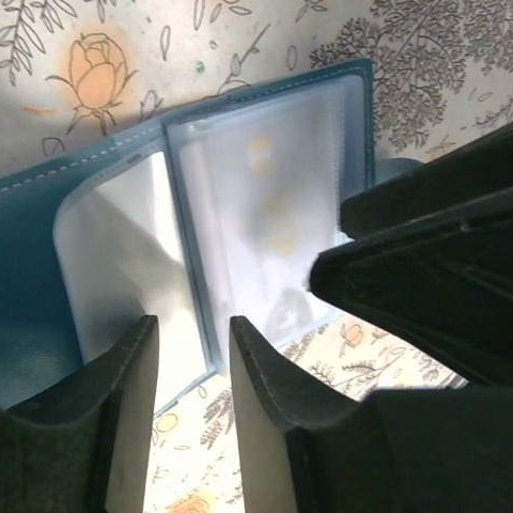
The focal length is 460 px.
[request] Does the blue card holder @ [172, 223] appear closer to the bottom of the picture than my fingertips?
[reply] No
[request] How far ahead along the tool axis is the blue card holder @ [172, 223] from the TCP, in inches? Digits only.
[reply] 1.0
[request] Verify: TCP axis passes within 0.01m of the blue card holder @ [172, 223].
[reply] No
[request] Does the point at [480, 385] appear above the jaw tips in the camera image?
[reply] No
